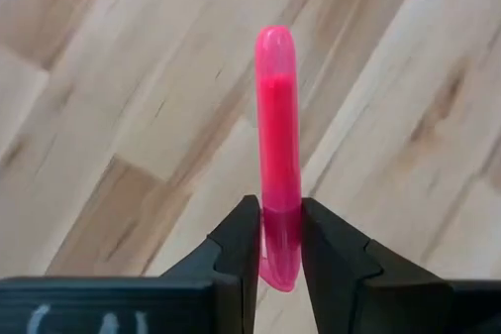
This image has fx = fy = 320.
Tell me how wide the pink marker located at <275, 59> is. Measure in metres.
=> 0.010
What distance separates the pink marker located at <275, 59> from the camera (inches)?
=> 3.1
